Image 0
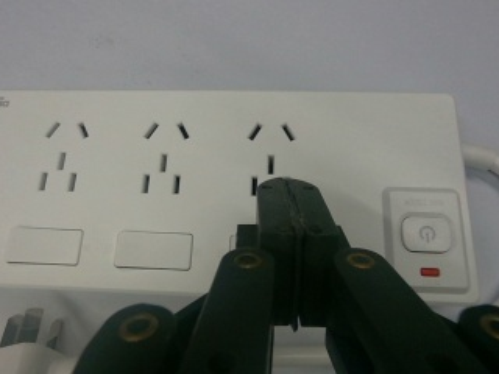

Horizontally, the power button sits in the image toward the right.
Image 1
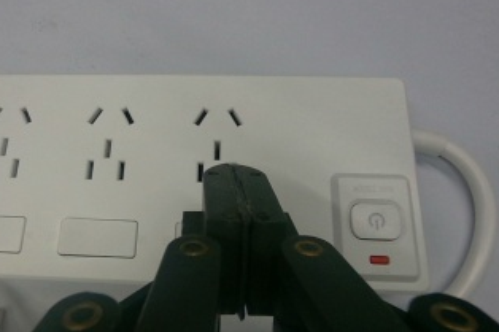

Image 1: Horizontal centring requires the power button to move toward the left.
